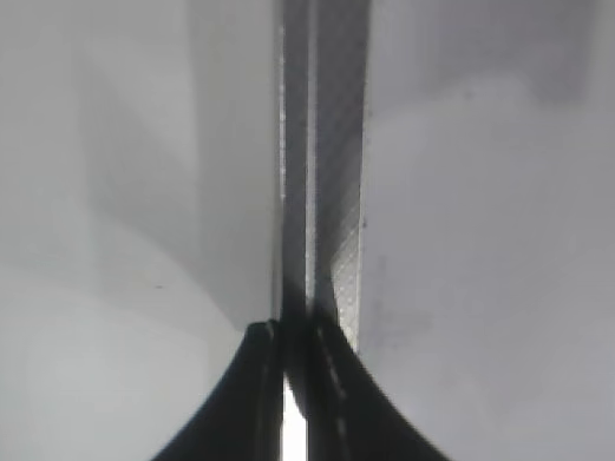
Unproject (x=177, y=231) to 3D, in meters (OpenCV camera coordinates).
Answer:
(-0.027, 0.000, 0.119)

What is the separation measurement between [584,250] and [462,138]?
38 mm

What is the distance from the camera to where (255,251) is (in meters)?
0.12

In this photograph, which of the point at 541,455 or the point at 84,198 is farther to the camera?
the point at 541,455

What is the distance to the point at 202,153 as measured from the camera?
0.11 m

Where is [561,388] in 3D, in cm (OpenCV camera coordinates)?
(5.9, 3.7, 14.1)

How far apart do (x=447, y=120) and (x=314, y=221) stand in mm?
33

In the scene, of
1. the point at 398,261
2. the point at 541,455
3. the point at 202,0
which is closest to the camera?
the point at 202,0

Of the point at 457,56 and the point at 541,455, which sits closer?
the point at 457,56

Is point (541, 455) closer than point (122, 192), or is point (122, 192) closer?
point (122, 192)

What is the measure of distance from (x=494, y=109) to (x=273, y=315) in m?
0.06

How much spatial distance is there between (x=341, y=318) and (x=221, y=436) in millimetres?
54

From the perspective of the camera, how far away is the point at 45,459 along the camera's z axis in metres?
0.14

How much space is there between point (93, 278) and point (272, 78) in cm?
5.6

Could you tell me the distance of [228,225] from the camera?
11.9cm

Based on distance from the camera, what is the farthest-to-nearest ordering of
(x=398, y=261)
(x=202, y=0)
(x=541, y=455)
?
(x=541, y=455) > (x=398, y=261) > (x=202, y=0)

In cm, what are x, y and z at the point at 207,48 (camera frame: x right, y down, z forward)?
(-1.9, -3.4, 10.6)

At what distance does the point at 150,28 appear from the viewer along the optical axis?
104 mm

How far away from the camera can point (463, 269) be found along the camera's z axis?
12.7 cm

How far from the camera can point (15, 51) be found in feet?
0.34

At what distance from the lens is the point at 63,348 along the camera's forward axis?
12.6 cm

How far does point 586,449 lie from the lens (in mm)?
148

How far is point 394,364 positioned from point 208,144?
6.5 cm
